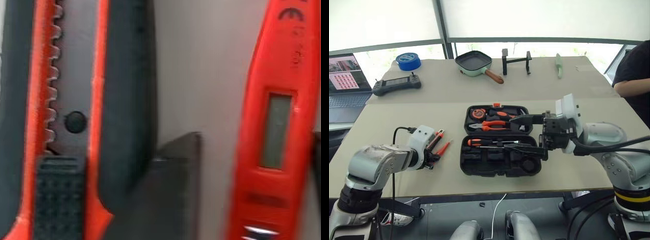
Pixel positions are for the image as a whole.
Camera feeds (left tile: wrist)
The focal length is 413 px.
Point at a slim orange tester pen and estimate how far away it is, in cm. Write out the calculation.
Pixel: (270, 135)
Opposite edges: (244, 97), (316, 107)
Span in the image = sqrt((316 - 244)**2 + (107 - 97)**2) = 73 px
True span ~ 1.7 cm
Depth = focal length * true span / span in the image = 413 * 1.7 / 73 = 9.6 cm
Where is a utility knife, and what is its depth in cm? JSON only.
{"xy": [62, 114], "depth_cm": 8.6}
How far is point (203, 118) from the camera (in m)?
0.099
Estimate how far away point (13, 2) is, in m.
0.086
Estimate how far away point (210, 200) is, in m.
0.099
